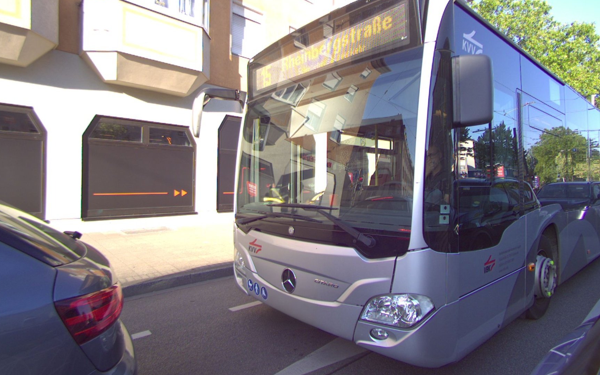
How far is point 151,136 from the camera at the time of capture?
18.2 metres

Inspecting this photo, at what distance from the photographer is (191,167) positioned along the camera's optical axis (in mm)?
9862

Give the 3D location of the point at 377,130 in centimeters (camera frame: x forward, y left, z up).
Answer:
(590, -132, 94)

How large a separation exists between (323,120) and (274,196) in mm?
1478

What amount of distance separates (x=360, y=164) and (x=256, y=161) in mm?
1340

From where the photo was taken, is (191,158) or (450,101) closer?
(450,101)

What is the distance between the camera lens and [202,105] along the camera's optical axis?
13.0 feet

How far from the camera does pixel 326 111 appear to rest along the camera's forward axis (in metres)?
3.23

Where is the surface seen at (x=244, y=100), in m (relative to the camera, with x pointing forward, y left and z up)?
(4.07, 0.66, 1.00)

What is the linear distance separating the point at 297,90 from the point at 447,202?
166 centimetres

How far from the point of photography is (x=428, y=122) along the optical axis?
2316 mm

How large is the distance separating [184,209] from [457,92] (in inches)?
341

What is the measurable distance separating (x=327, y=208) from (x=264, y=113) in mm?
1521

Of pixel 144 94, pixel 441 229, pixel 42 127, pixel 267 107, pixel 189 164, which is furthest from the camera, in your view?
pixel 189 164

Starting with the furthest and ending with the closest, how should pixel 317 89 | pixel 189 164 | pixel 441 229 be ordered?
pixel 189 164 > pixel 441 229 > pixel 317 89

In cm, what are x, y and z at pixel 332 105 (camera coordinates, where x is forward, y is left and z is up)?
(318, -30, 73)

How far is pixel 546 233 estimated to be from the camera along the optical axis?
409cm

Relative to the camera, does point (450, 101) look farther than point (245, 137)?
No

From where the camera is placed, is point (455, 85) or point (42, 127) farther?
point (42, 127)

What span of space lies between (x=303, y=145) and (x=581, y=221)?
4216 millimetres

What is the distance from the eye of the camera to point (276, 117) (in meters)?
4.30

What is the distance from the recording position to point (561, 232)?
427 centimetres

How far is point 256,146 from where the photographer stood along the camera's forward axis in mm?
4236
